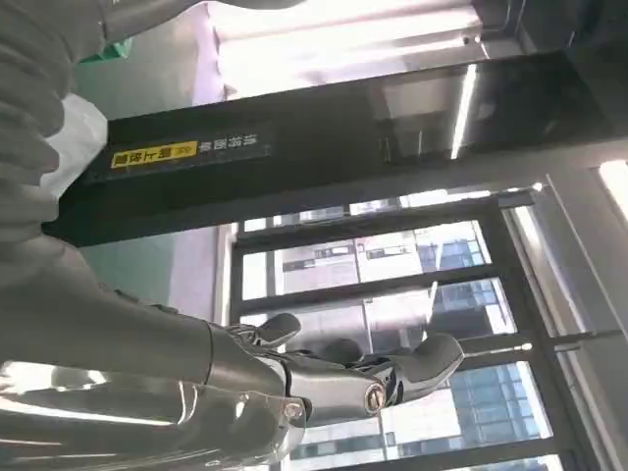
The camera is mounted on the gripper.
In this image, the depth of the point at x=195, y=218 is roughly 430 mm.
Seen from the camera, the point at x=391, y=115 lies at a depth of 435 mm.
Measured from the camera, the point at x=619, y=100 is 389 mm away.
